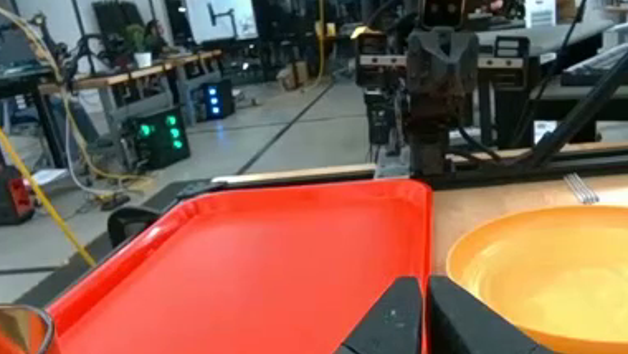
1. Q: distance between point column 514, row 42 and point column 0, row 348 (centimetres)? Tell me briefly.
They're about 53.4 cm apart.
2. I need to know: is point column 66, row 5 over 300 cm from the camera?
yes
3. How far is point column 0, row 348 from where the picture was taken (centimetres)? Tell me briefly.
20.3 cm.
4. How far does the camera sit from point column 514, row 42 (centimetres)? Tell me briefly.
Depth: 56.7 cm.
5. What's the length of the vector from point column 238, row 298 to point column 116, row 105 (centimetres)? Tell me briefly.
The distance is about 526.9 cm.
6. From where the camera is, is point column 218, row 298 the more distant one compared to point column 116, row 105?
no
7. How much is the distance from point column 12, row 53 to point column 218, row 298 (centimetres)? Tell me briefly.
Around 534.1 cm.
